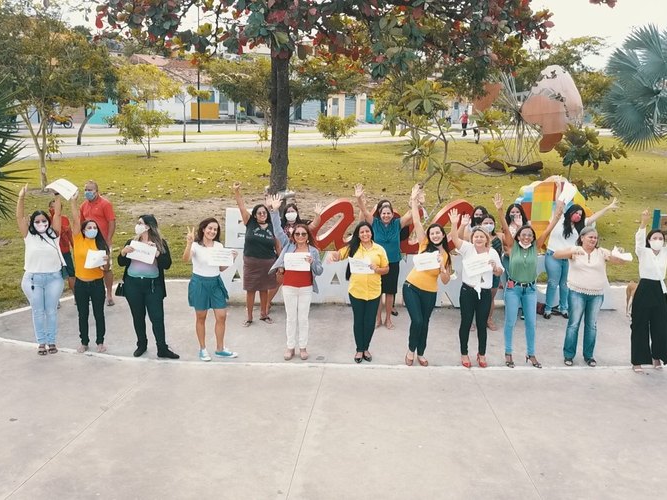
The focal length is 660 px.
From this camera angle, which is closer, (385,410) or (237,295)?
(385,410)

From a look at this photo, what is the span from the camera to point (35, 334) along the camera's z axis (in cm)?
724

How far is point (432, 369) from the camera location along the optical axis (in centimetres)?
683

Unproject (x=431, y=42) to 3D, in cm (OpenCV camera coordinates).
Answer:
(146, -308, 981)

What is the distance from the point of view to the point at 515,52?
10.4 m

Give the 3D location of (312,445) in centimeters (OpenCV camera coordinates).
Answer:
(-16, 153, 518)

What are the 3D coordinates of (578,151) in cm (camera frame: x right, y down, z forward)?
(479, -193, 1292)

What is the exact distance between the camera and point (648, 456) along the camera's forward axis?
5146 mm

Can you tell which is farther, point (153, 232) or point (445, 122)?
point (445, 122)

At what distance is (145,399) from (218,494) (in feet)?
5.75

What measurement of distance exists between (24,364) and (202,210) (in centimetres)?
912

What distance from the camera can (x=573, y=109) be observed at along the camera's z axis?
2045cm

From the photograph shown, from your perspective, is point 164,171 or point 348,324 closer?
point 348,324

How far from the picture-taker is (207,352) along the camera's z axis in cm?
708

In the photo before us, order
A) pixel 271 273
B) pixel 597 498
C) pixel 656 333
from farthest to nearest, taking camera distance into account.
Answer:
pixel 271 273 → pixel 656 333 → pixel 597 498

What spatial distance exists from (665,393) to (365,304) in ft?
9.92

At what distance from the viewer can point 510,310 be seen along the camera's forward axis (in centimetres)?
690

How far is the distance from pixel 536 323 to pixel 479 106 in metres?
14.0

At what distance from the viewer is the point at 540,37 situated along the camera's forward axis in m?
9.42

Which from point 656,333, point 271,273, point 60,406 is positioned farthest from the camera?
point 271,273

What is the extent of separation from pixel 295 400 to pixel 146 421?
131 centimetres

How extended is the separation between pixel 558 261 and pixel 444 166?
1.90 m

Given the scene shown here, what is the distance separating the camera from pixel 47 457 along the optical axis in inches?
195
